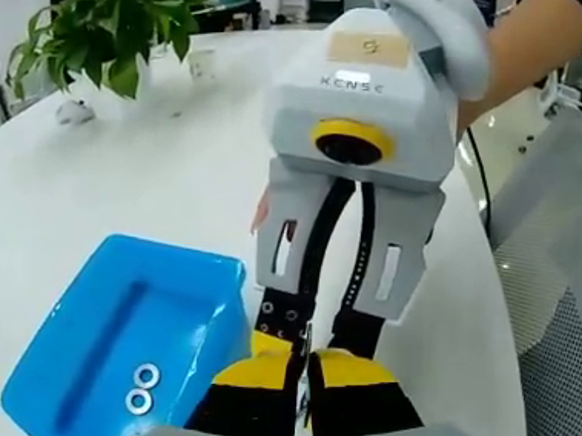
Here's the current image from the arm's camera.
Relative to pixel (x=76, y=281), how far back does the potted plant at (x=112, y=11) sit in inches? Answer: Roughly 6.6 inches farther from the camera.
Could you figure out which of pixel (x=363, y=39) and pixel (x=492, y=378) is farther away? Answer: Pixel (x=492, y=378) is further.
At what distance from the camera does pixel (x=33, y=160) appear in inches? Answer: 18.4 inches from the camera.
